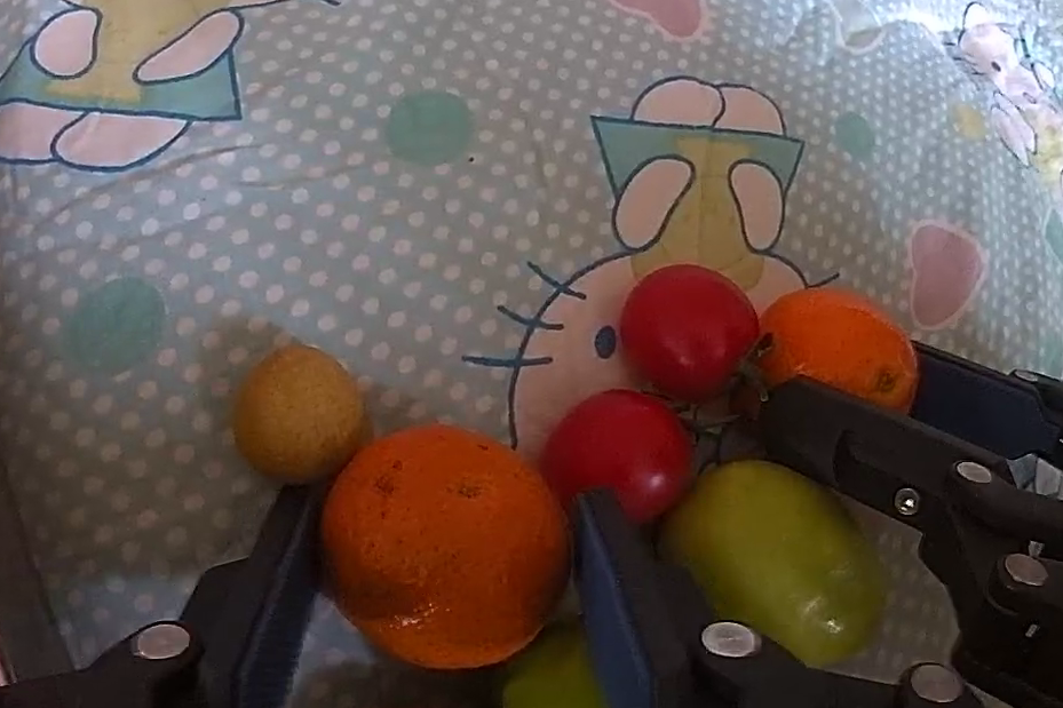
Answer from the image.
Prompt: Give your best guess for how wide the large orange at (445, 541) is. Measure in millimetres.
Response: 40 millimetres

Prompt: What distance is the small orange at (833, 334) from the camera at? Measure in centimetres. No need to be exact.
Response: 13 centimetres

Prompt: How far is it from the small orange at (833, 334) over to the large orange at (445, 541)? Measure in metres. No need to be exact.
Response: 0.09 metres

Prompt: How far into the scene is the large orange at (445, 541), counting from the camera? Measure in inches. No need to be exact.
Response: 4 inches

